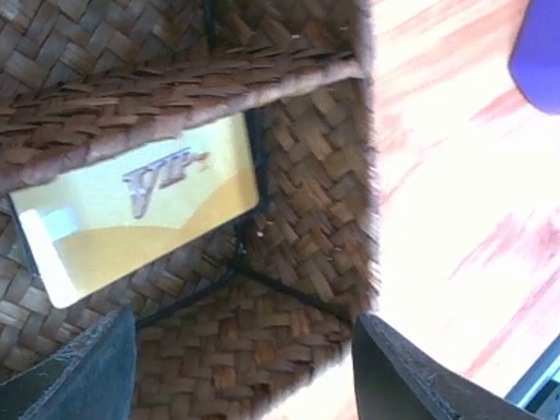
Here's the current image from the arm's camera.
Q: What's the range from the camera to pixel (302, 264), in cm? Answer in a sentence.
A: The camera is separated from pixel (302, 264) by 24.0 cm.
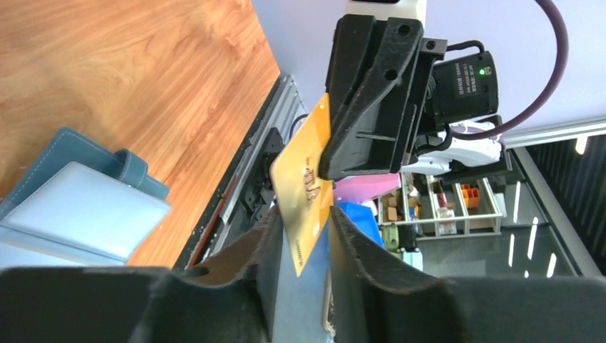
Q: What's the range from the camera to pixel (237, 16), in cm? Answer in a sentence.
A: The camera is separated from pixel (237, 16) by 54.3 cm.
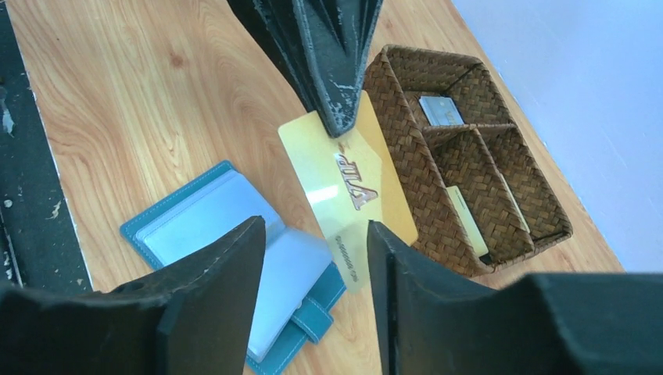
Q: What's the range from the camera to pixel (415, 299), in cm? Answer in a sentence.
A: The camera is separated from pixel (415, 299) by 7.3 cm.
